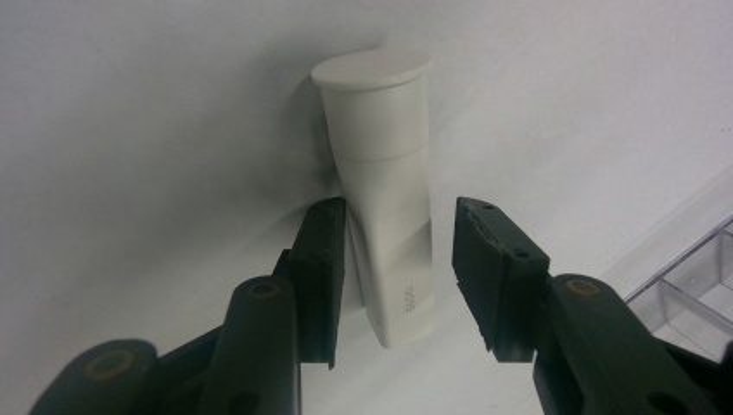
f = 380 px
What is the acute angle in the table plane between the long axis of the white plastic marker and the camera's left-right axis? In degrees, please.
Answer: About 81 degrees
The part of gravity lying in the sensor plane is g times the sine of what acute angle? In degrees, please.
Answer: About 34 degrees
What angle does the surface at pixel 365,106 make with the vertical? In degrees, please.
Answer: About 60 degrees
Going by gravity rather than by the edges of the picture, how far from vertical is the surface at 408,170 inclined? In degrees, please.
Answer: About 87 degrees
